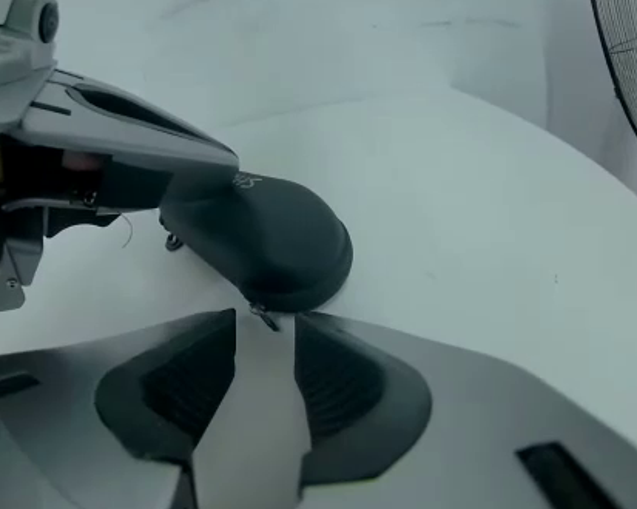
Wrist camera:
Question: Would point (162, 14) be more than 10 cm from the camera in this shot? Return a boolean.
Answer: true

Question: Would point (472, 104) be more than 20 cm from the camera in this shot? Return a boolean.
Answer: true

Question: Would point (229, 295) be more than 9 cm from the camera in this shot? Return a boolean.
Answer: true

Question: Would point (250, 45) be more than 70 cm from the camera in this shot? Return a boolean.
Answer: false

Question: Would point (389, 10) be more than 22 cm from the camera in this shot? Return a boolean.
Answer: true

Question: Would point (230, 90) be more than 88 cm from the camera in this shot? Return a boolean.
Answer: false

